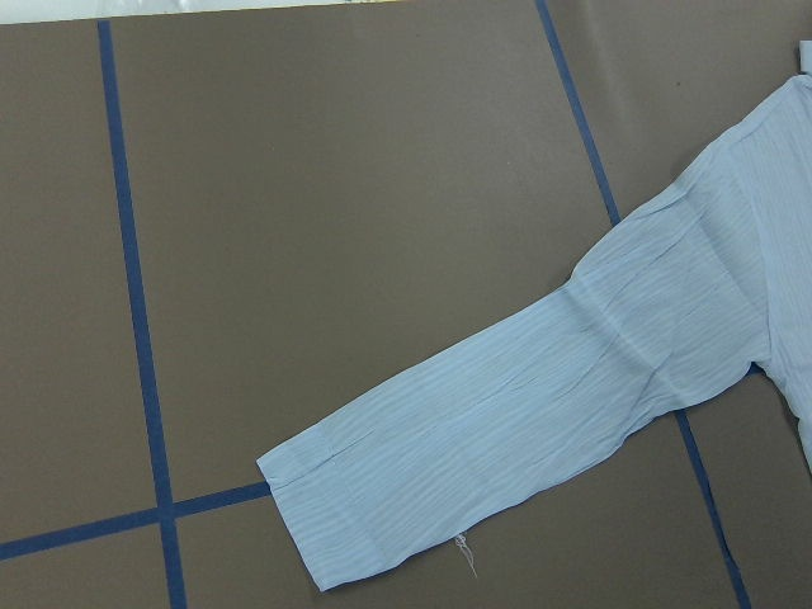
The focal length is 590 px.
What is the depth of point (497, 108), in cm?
53.5
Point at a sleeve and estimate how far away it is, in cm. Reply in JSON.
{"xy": [655, 324], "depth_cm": 50.1}
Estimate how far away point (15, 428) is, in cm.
39.2
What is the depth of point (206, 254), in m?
0.45
